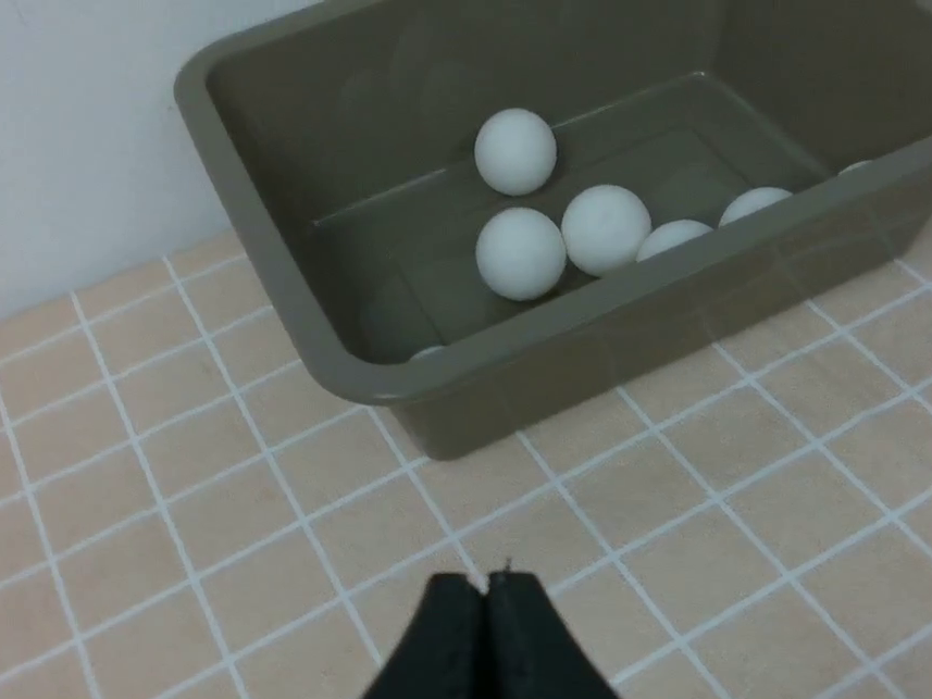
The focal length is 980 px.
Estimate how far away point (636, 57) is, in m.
0.514
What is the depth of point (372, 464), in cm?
40.4
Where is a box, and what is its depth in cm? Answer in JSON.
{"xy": [707, 99], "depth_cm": 52.8}
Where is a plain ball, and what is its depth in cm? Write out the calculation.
Position in the image: (514, 148)
Endpoints: (474, 152), (556, 152)
Size in pixels = 556 - 474 = 82 px
True size ~ 3.9 cm
Depth = focal length * true size / size in pixels = 980 * 3.9 / 82 = 46.6 cm
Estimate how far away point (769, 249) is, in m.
0.352
